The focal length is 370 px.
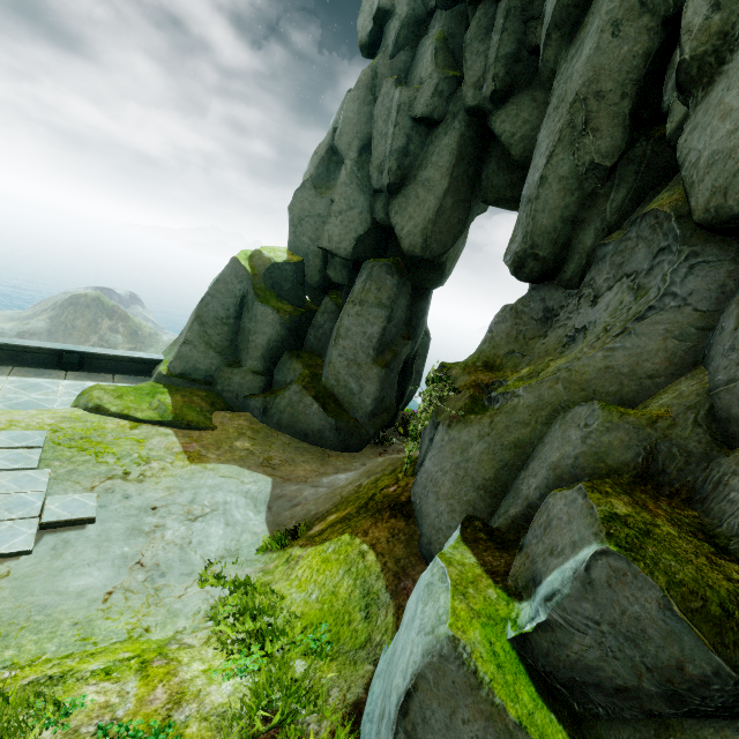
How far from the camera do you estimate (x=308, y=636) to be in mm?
4906

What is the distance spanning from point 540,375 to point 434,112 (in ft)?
30.8

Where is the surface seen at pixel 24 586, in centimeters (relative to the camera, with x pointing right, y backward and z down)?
(-517, -554, 325)

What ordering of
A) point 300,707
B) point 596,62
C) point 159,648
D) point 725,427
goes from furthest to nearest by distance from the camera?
point 596,62 → point 159,648 → point 300,707 → point 725,427

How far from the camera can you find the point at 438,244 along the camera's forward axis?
1202 cm

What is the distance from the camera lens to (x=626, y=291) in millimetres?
5508

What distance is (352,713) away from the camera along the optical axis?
12.5 feet

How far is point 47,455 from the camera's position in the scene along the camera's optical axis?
8.41m

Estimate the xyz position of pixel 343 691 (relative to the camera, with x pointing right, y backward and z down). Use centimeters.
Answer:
(-30, -422, 367)

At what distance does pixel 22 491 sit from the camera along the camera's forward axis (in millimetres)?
7039

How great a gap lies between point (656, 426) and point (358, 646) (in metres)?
4.26

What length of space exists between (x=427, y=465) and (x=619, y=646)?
3.97 meters

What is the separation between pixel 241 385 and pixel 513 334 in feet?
34.5

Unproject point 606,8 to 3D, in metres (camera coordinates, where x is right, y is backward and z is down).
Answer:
(3.72, -5.79, -5.66)

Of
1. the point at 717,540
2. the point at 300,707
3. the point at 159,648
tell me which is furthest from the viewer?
the point at 159,648

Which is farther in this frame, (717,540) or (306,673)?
(306,673)

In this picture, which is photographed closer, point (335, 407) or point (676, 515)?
point (676, 515)

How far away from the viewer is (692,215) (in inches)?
179

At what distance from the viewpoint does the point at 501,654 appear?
2.64 m

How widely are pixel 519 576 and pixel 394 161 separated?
1208 centimetres

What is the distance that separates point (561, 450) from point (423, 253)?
9410mm

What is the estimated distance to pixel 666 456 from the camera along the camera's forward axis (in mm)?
3424
